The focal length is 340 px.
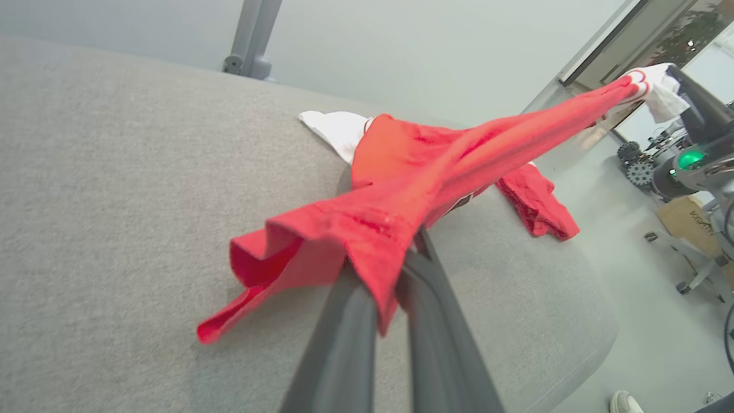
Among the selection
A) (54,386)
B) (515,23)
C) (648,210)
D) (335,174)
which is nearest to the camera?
(54,386)

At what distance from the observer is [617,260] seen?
1630 millimetres

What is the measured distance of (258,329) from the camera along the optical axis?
25.4 cm

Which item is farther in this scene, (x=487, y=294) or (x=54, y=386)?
(x=487, y=294)

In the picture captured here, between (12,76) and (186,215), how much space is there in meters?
0.20

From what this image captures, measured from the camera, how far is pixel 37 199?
0.764 ft

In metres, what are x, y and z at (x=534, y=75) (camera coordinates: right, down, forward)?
(0.566, -0.444, 1.095)

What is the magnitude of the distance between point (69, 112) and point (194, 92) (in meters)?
0.12

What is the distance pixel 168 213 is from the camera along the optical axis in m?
0.27

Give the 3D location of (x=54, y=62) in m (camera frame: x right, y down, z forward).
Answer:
(-0.301, -0.139, 0.317)

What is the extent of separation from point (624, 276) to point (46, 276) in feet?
6.48

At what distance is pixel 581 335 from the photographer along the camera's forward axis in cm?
47.0

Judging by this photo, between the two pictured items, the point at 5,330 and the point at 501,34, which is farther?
the point at 501,34

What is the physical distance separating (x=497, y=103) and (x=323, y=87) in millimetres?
645

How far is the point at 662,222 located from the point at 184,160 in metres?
3.04

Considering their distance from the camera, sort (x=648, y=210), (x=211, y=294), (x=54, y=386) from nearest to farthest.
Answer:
(x=54, y=386), (x=211, y=294), (x=648, y=210)

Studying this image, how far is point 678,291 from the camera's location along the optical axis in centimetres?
173.5

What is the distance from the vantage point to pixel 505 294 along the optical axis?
1.383 ft

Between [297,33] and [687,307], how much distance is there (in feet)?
7.38

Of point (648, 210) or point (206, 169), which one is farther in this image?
point (648, 210)

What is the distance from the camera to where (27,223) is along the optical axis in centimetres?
22.2

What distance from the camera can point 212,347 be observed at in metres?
0.23

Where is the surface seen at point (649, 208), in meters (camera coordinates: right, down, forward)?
(2.181, 0.021, 2.487)
